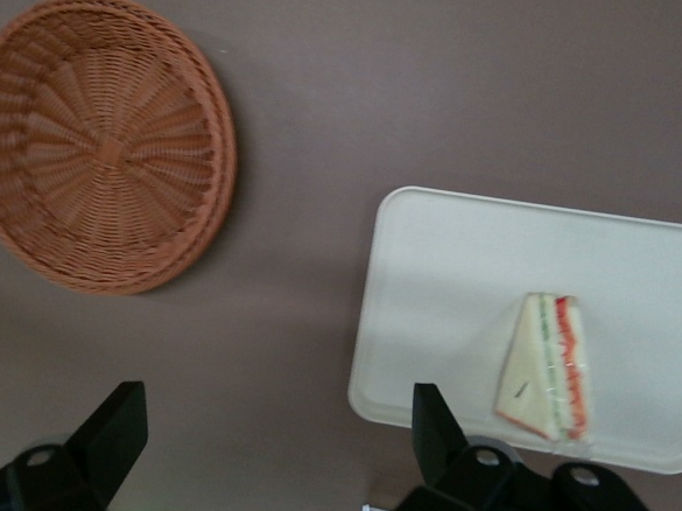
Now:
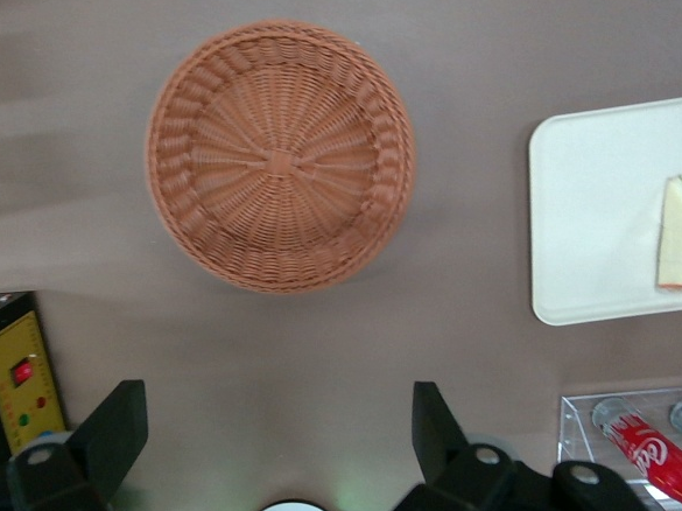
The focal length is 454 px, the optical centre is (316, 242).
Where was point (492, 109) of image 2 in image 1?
[350, 160]
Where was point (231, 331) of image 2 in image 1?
[30, 317]
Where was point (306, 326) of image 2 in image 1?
[107, 335]
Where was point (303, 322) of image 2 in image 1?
[105, 330]
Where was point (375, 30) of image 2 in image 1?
[245, 44]
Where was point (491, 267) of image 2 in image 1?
[315, 333]
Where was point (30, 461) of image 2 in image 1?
on the gripper
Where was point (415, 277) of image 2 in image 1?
[232, 318]
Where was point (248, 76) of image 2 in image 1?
[101, 53]
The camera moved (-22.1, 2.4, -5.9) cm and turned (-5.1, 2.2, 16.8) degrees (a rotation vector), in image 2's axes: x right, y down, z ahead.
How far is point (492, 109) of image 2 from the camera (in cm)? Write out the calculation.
Same point in image 1: (350, 160)
Lens distortion: small
With the camera's turn undone = (350, 160) rotated by (5.1, -2.2, -16.8) degrees = (302, 114)
Parallax in x = 302 − 492 = -190 px
Pixels from centre = 302 − 316 = -14 px
Depth = (focal length × move right − pixels from centre × move ahead) ÷ parallax = (454 × (-22.1) − (-14) × (-5.9)) ÷ (-190) = (-10033.4 − 82.6) ÷ (-190) = -10116 ÷ (-190) = 53.2 cm
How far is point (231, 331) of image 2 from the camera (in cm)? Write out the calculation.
Same point in image 1: (30, 317)
Lens distortion: small
With the camera's turn undone = (30, 317) rotated by (5.1, -2.2, -16.8) degrees = (40, 360)
Parallax in x = 40 − 231 = -191 px
Pixels from centre = 40 − 316 = -276 px
Depth = (focal length × move right − pixels from centre × move ahead) ÷ parallax = (454 × (-22.1) − (-276) × (-5.9)) ÷ (-191) = (-10033.4 − 1628.4) ÷ (-191) = -11661.8 ÷ (-191) = 61.1 cm
